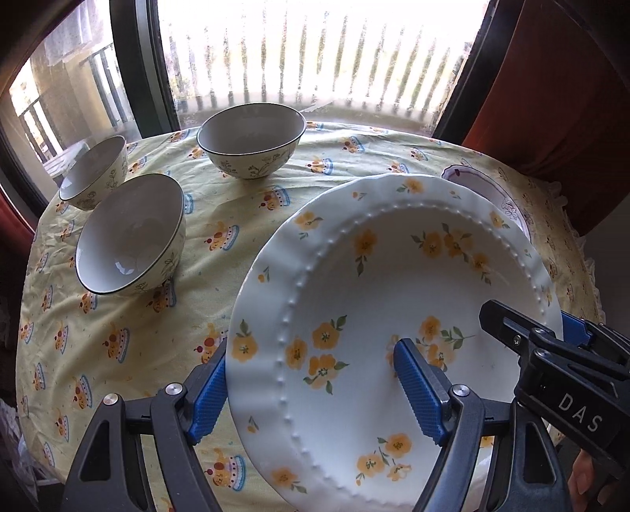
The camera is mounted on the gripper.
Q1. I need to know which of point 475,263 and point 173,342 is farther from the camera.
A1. Point 173,342.

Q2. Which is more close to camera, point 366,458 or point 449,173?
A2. Point 366,458.

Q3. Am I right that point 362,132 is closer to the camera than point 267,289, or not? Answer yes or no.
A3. No.

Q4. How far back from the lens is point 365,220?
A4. 11 centimeters.

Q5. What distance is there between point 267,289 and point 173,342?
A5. 15 centimeters.

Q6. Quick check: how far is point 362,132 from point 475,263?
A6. 32 centimeters.

